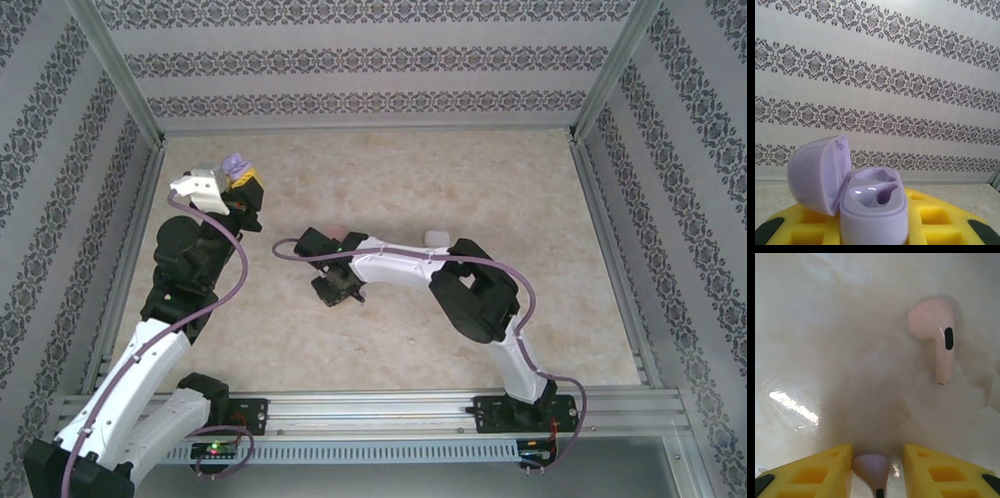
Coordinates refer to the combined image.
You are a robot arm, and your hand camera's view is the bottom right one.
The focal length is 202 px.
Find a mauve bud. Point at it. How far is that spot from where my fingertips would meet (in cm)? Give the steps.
Where the fingertips would meet: at (878, 453), depth ~ 9.3 cm
Mauve bud: at (871, 464), depth ~ 8.7 cm
Forward = object depth - fingertip depth = 8.7 - 9.3 = -0.6 cm
Right of the fingertips ~ -0.3 cm
Down from the fingertips ~ 0.3 cm
Total distance = sqrt(forward**2 + right**2 + down**2) = sqrt((-0.6)**2 + (-0.3)**2 + 0.3**2) = 0.7 cm
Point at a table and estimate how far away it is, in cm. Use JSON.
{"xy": [790, 329], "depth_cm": 8.3}
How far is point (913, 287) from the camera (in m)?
0.078
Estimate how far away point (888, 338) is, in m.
0.083
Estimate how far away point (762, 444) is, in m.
0.094
